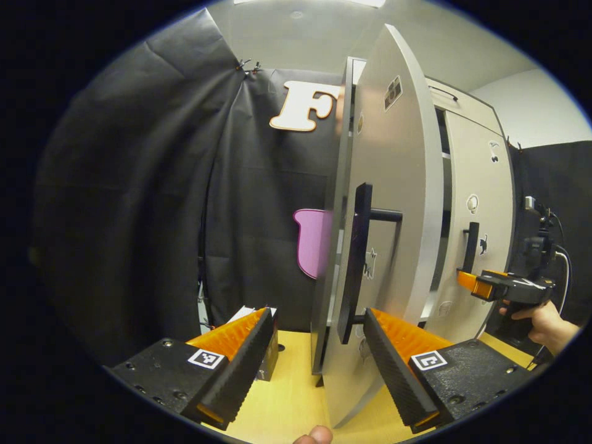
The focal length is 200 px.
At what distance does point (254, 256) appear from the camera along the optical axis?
709 millimetres

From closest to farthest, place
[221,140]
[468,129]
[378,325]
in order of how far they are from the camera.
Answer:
[378,325], [468,129], [221,140]

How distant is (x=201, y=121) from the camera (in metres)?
0.508

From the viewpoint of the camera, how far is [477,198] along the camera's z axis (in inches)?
11.86

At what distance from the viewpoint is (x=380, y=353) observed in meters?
0.080

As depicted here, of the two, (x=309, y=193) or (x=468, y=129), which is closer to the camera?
(x=468, y=129)

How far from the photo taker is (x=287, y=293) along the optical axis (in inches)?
28.38

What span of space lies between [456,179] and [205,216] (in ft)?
2.424

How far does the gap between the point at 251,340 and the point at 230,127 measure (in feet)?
2.490

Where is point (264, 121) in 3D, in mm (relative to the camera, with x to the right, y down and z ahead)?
(-136, -445, 674)

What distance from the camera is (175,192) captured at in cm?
49.6

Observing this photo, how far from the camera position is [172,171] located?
0.466 m

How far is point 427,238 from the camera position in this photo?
0.323 ft

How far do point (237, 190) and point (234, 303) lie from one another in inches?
19.18

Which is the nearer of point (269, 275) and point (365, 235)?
point (365, 235)

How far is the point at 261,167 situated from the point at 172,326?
28.27 inches

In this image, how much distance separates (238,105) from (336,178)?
0.637 meters

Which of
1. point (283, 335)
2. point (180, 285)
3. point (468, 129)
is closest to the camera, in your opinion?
point (468, 129)

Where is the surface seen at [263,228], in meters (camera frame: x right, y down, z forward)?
(-0.119, 0.026, 0.702)

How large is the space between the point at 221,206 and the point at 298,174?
0.984 ft

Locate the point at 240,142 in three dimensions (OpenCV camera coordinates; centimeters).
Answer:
(-21.5, -33.5, 66.9)

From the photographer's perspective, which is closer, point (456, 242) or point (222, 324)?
point (456, 242)

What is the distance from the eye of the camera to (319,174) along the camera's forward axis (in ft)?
2.226
